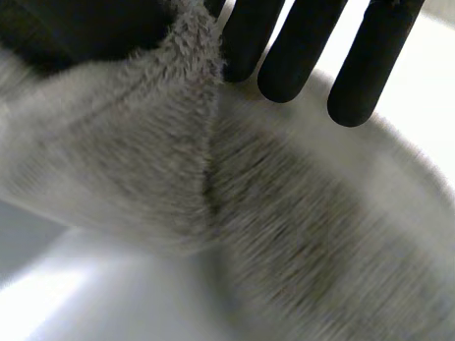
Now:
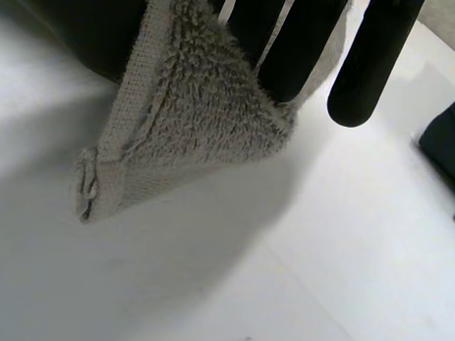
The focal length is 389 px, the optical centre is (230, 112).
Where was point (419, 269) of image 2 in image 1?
out of view
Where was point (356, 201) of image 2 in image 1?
out of view
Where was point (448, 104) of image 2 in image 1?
out of view
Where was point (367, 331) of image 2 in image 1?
out of view
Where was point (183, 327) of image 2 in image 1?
out of view
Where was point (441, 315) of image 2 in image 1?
out of view
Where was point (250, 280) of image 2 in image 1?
out of view
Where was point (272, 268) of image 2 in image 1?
out of view
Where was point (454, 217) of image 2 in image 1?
out of view
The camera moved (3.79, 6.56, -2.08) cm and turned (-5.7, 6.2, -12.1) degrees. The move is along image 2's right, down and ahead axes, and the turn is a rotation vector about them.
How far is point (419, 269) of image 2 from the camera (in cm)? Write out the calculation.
Same point in image 1: out of view, so can't triangulate
Estimated depth ~ 17.9 cm
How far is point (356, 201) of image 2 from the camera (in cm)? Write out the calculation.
Same point in image 1: out of view, so can't triangulate
Estimated depth ~ 18.7 cm
